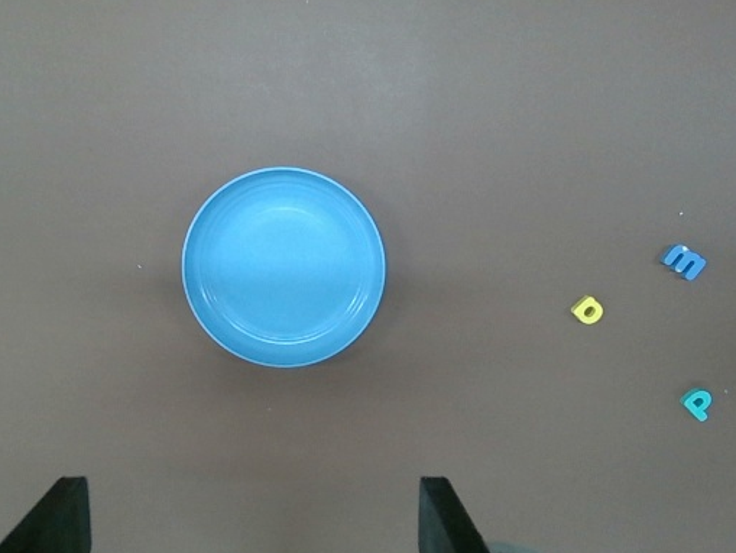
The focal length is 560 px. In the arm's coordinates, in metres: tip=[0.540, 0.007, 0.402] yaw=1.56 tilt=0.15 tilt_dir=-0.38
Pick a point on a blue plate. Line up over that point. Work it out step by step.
Blue plate: at (284, 259)
Spot straight below the gripper: (303, 246)
Gap right in the picture ≈ -0.019 m
Gap up in the picture ≈ -0.013 m
Picture right, in the arm's axes = (cos(yaw), sin(yaw)) = (cos(1.56), sin(1.56)) = (0.011, 1.000)
Picture up, in the arm's axes = (-sin(yaw), cos(yaw)) = (-1.000, 0.011)
Move = gap right × picture right + gap up × picture up = -0.019 × (0.011, 1.000) + (-0.013) × (-1.000, 0.011) = (0.013, -0.019) m
New position = tip + move = (0.540, 0.007) + (0.013, -0.019) = (0.553, -0.012) m
Distance to move = √(0.013² + (-0.019)²) = 0.023 m
Lined up before moving (within 0.02 m)? 0.023 ≥ 0.02, so no
